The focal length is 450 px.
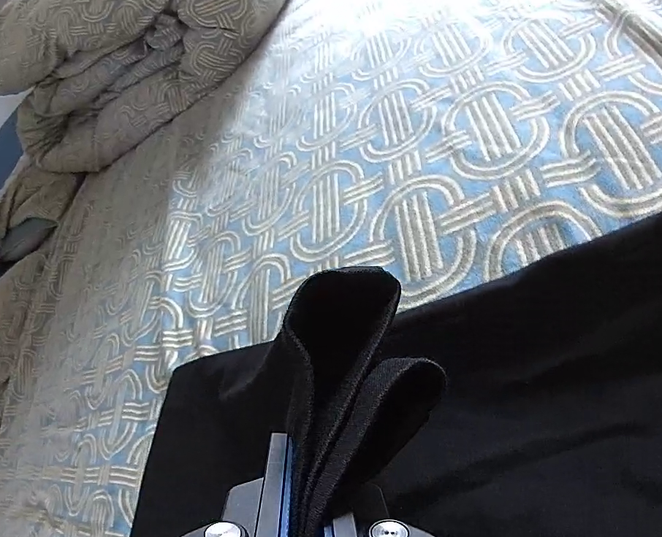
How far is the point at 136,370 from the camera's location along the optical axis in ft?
1.272

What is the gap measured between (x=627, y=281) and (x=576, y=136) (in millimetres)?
109

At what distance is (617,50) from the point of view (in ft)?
0.730

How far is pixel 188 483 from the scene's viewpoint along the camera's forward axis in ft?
0.836

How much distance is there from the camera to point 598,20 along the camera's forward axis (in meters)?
0.237

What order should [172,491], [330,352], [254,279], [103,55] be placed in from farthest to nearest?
[103,55] → [254,279] → [172,491] → [330,352]

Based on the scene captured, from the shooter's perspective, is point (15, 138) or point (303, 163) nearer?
point (303, 163)

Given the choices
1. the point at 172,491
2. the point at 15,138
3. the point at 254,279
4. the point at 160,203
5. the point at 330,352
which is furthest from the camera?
the point at 15,138

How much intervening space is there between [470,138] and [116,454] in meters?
0.379

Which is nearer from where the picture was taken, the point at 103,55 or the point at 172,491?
the point at 172,491

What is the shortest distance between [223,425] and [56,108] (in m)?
0.813

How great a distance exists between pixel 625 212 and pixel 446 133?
13.4 centimetres

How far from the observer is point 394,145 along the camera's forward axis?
1.019 feet

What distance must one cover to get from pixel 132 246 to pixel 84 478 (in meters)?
0.296

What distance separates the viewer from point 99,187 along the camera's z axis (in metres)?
0.799

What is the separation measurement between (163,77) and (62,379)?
507mm

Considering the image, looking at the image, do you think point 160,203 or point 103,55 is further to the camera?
point 103,55

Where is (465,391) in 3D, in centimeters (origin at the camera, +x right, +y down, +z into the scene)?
(5.7, 5.1, 18.0)

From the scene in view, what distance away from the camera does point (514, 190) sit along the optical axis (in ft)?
0.746

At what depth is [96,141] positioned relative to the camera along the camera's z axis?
2.592 feet

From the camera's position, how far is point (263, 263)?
0.338 meters

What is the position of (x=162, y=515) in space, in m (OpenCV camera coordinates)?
(-0.112, 0.163, 0.253)

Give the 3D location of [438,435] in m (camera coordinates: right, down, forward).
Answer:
(0.045, 0.068, 0.174)
